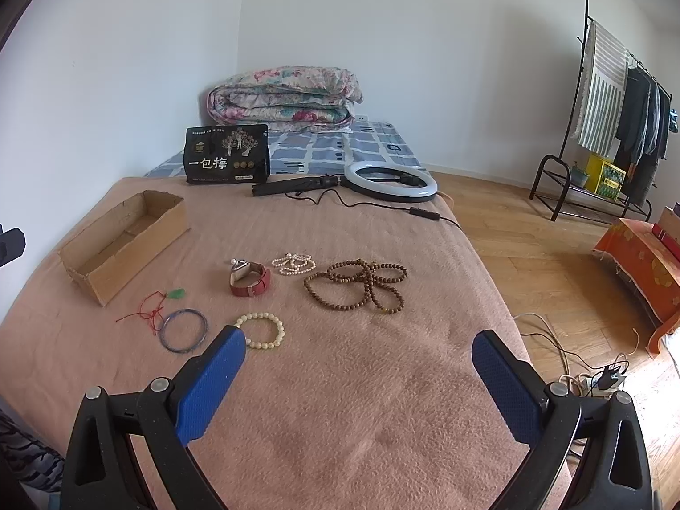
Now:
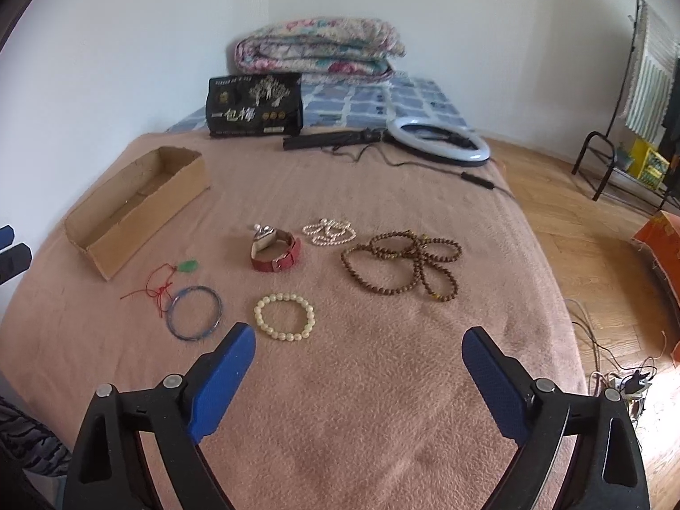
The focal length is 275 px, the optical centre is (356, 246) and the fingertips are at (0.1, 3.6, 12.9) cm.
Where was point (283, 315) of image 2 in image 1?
[258, 329]
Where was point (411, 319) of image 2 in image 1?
[363, 328]
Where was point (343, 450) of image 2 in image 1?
[312, 432]
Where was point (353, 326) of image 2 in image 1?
[315, 336]
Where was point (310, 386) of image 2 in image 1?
[282, 383]
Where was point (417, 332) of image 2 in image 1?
[369, 337]
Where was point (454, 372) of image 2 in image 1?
[402, 367]
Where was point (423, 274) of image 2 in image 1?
[372, 293]
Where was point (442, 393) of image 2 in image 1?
[393, 384]
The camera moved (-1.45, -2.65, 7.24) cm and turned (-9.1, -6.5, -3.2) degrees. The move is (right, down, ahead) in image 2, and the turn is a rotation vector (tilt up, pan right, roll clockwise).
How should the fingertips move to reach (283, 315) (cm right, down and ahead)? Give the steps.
In image 1: (258, 329)
Lens distortion: too large to triangulate
Estimated depth ≈ 28.2 cm
Right of the camera ≈ -7.8 cm
Down from the camera ≈ 7.4 cm
Offset = (right, down, depth) − fingertips = (-7.8, 7.4, 28.2) − (0.1, 3.6, 12.9) = (-7.9, 3.8, 15.3) cm
Between the fingers? no
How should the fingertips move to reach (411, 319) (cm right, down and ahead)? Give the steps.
In image 1: (363, 328)
Lens distortion: small
Corrected for the turn = (363, 328) rotated by (9.1, 6.5, 3.2) degrees = (390, 284)
Disparity in y = 284 − 319 = -35 px
Pixels from centre = 284 − 246 = 38 px
Depth = (focal length × move down − pixels from centre × move ahead) / disparity = (275 × (-2.65) − 38 × 7.24) / (-35) = (-728.75 − 275.12) / (-35) = -1003.87 / (-35) = 28.7 cm
Right of the camera ≈ 6.0 cm
Down from the camera ≈ 8.0 cm
Offset = (right, down, depth) − fingertips = (6.0, 8.0, 28.7) − (0.1, 3.6, 12.9) = (5.9, 4.4, 15.8) cm
Between the fingers? no
